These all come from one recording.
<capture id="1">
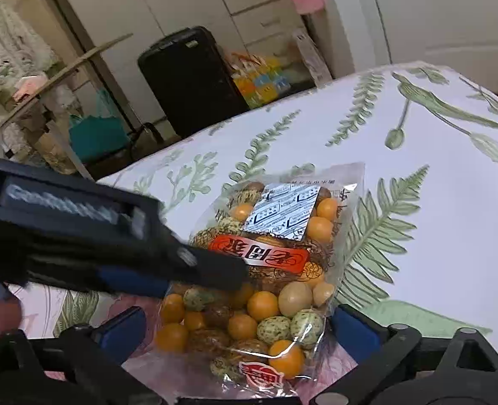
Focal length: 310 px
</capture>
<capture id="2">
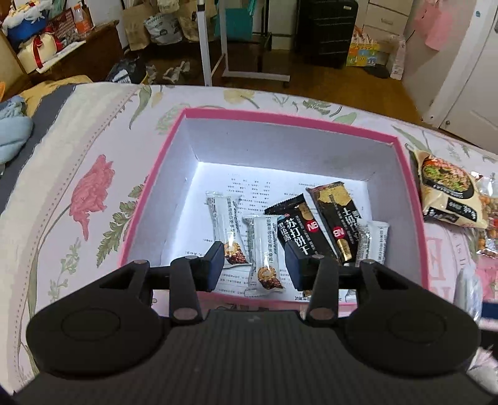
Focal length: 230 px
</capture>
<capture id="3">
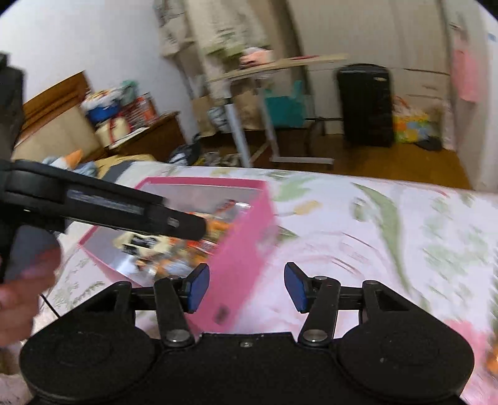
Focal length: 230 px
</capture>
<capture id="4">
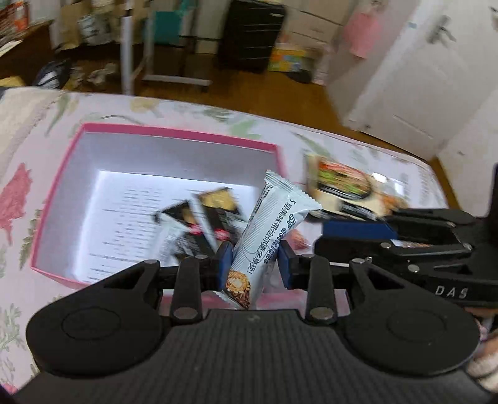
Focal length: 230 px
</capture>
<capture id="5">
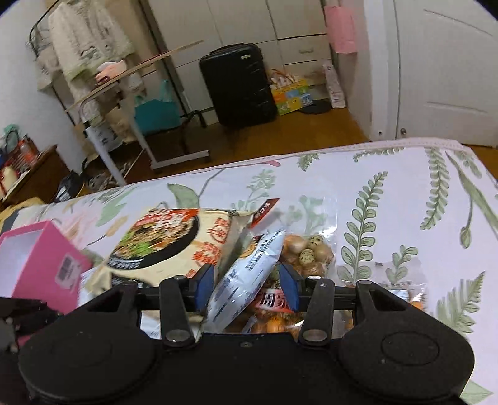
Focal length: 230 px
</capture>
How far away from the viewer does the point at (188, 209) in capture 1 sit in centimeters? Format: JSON {"value_cm": 28.9}
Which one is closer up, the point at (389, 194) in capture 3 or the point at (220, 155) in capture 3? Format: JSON {"value": "point at (389, 194) in capture 3"}
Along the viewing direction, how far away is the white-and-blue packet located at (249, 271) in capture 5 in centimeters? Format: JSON {"value_cm": 17.2}
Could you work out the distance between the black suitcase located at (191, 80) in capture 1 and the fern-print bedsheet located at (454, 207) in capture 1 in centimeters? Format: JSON {"value_cm": 142.3}
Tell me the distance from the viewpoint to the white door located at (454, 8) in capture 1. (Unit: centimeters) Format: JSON {"value_cm": 81.3}
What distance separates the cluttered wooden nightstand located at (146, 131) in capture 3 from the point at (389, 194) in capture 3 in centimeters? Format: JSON {"value_cm": 118.2}
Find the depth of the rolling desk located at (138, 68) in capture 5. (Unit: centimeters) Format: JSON {"value_cm": 61.5}
